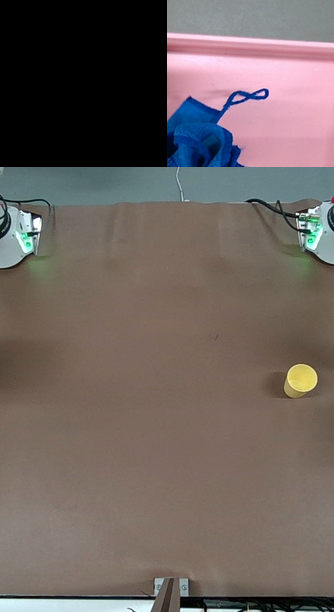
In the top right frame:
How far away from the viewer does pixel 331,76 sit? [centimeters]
29.8 centimeters

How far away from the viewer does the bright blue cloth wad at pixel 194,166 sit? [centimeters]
13.2 centimeters

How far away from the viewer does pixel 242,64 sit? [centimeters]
27.5 centimeters

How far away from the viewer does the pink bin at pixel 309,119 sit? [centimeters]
30.0 centimeters

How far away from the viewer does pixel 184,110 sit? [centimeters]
18.9 centimeters

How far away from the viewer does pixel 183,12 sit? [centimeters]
25.7 centimeters

